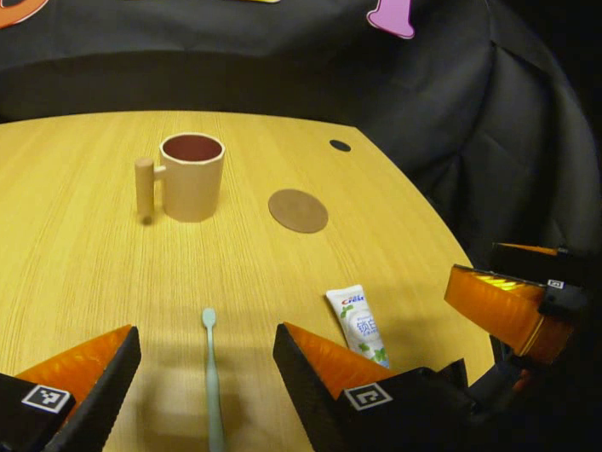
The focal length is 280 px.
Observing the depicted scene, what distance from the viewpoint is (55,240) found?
0.728 ft

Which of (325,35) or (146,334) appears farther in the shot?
(325,35)

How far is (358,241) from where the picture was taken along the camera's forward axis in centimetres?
39.8

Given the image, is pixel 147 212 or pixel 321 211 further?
pixel 321 211

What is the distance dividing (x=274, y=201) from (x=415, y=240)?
0.868 feet

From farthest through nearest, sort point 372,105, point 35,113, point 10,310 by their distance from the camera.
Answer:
point 372,105 → point 35,113 → point 10,310

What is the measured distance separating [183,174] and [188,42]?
1.657 feet

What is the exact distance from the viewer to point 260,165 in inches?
18.26

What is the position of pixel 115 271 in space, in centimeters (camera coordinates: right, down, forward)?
(-19.1, 5.8, 23.4)

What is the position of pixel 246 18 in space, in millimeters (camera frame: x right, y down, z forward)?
(-73, -578, 482)

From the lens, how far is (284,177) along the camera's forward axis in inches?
18.01

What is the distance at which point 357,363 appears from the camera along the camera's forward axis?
0.108 metres

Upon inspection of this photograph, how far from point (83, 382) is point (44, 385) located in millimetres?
16

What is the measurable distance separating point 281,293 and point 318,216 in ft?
0.526

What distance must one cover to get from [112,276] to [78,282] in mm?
39

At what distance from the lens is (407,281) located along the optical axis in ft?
1.248

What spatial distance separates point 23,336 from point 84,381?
0.198 m

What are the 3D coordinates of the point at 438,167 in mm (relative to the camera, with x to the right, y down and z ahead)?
(435, -187, 740)

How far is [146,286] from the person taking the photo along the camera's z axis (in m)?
0.239

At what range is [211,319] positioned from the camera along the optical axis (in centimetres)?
24.0

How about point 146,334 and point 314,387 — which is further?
point 146,334

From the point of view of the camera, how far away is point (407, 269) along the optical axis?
1.309ft

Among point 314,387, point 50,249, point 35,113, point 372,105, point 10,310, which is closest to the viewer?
point 314,387
